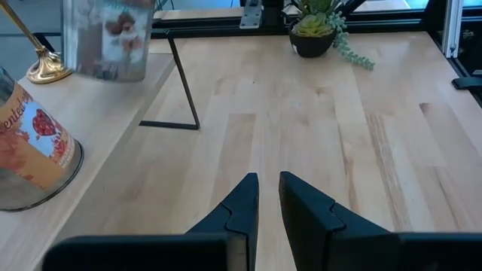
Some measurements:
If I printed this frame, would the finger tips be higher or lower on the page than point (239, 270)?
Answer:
higher
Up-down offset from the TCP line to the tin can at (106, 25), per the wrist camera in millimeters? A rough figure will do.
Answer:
77 millimeters up
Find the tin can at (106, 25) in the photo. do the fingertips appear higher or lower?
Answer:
lower
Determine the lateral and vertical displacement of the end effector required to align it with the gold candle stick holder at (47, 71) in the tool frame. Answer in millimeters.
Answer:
261 millimeters to the left, 31 millimeters up
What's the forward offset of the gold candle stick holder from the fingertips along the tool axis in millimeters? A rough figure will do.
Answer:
222 millimeters
